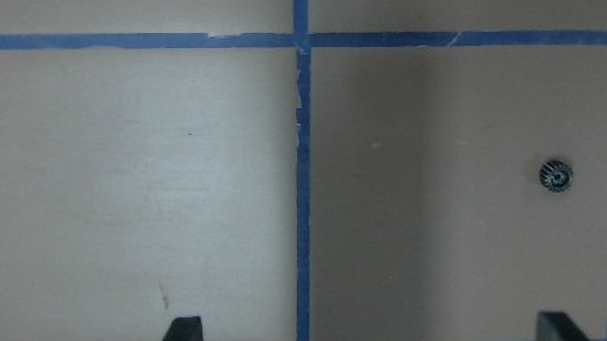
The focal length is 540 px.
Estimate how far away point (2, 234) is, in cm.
39.4
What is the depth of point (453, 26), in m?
0.369
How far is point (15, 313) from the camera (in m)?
0.408
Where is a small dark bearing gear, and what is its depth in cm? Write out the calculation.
Position in the image: (557, 174)
Opposite edges: (541, 168), (571, 183)
Size in pixels = sqrt((571 - 541)**2 + (183 - 168)**2) = 34 px
Physical size ~ 2.4 cm
Depth = focal length * physical size / size in pixels = 540 * 2.4 / 34 = 38.1 cm
